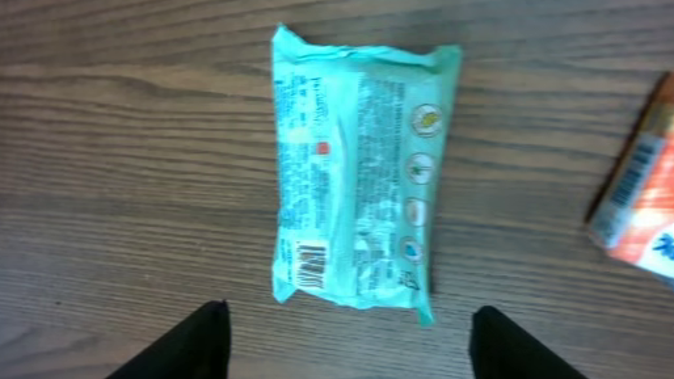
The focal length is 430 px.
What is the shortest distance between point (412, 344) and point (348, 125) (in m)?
0.122

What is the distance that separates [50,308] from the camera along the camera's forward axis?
0.279 meters

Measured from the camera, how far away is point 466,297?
208mm

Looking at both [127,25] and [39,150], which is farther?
[39,150]

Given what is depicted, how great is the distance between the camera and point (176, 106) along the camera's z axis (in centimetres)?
21.7

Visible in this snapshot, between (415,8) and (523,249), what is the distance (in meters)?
0.119

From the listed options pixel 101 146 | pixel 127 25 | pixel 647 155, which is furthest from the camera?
pixel 101 146

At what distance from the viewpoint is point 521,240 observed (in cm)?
19.4

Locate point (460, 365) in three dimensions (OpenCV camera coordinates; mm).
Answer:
(64, 90, 219)

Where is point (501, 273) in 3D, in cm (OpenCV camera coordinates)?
(7.8, 4.0, 20.0)

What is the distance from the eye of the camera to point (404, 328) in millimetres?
221

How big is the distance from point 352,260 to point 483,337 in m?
0.112

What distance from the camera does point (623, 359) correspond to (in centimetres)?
19.8

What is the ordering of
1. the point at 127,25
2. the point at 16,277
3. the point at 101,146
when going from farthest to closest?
the point at 16,277, the point at 101,146, the point at 127,25

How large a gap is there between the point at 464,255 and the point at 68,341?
0.256 meters

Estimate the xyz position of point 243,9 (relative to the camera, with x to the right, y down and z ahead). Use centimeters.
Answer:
(-4.3, -8.3, 19.5)

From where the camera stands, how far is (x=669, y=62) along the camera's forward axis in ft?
0.523

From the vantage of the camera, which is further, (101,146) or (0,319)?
(0,319)

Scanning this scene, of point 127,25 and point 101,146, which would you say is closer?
point 127,25

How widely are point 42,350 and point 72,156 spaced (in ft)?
0.468

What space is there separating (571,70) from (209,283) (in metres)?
0.210

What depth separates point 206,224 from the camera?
0.233 m

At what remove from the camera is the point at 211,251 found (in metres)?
0.237
